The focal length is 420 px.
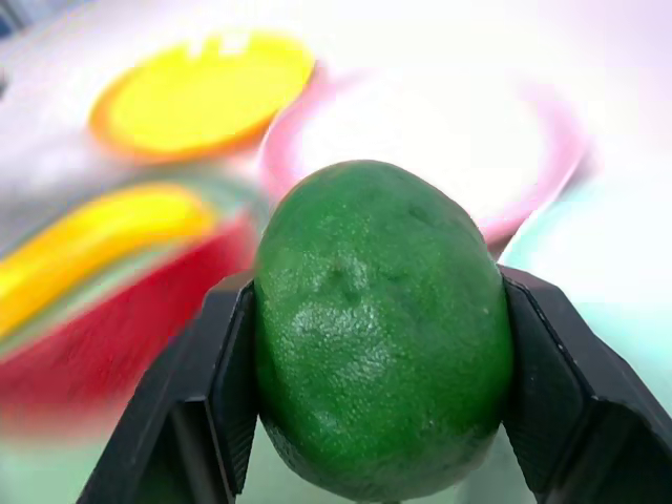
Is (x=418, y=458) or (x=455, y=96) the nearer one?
(x=418, y=458)

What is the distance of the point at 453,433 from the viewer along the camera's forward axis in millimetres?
67

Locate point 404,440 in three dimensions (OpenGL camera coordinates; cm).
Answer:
(1.2, -3.0, -6.5)

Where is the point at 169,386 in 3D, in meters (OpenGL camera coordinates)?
(-0.023, -0.020, -0.060)

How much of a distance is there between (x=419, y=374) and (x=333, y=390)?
14 millimetres

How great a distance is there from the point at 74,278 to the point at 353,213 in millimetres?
234

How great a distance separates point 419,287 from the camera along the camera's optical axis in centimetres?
6.9

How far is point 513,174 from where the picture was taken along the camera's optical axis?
9.43 inches

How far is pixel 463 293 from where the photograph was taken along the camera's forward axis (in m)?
0.071

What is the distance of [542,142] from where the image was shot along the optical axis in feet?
0.830

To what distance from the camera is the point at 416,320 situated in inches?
2.62

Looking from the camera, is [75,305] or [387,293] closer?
[387,293]

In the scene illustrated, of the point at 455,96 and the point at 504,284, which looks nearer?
the point at 504,284

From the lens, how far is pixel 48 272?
238 millimetres

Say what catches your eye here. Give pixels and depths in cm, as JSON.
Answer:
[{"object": "fruit", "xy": [383, 383], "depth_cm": 6.5}]

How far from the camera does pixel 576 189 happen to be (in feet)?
0.748

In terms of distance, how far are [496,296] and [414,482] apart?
3.5 cm

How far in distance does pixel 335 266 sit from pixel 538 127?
0.249 metres
